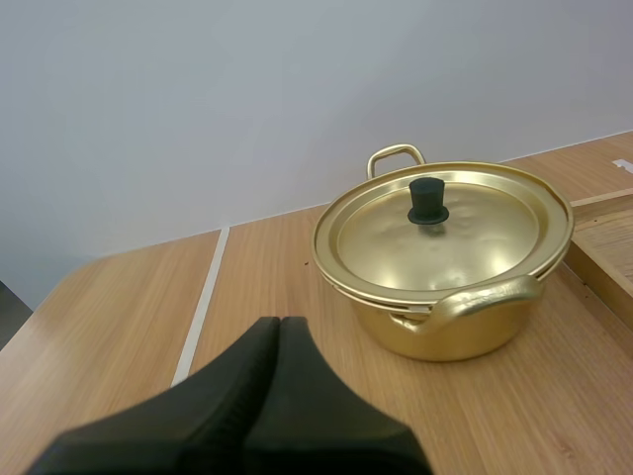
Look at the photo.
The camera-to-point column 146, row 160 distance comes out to 43.6 centimetres.
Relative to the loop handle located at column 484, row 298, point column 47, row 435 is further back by 10.5 centimetres.
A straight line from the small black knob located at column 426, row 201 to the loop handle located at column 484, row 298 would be 9.2 centimetres long.
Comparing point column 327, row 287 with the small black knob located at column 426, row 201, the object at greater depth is point column 327, row 287.
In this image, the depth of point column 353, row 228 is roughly 28.8 centimetres.
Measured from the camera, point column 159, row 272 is 43.6 centimetres away.
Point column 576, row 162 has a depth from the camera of 41.9 centimetres.
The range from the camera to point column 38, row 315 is 42.1 centimetres.
